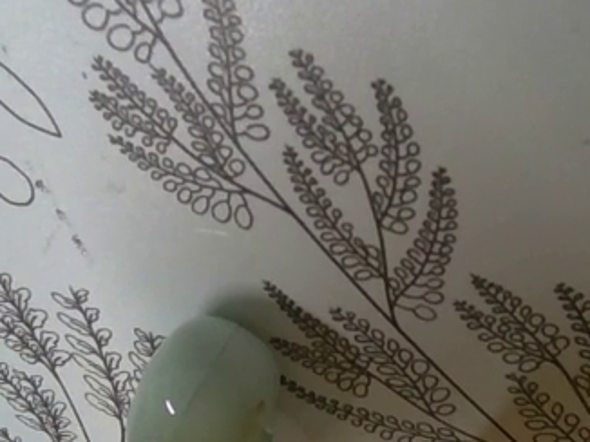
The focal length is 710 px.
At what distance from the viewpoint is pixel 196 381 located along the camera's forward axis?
0.070 m

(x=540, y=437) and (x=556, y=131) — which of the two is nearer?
(x=556, y=131)

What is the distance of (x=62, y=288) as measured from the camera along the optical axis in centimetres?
8.5

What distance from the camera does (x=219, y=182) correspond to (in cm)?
6.9

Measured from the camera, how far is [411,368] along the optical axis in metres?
0.076

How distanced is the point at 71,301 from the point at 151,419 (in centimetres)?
2.1

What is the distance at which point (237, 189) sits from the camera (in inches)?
2.71

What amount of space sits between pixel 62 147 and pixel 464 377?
48 millimetres

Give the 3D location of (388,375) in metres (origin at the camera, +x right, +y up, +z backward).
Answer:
(0.010, -0.017, -0.078)

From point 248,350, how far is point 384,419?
20mm

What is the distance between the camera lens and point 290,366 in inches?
3.20

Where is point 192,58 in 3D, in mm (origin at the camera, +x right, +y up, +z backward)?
(-9, 14, -62)

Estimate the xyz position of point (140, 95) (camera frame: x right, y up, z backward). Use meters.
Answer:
(-0.014, 0.011, -0.066)

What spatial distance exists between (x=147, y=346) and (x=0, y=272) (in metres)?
0.020

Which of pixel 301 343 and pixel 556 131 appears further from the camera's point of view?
pixel 301 343

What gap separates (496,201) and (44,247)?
1.99 inches

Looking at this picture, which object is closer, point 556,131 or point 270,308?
point 556,131

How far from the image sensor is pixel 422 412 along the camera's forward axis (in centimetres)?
8.0

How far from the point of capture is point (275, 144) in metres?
0.065

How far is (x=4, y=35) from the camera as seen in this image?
0.218 ft
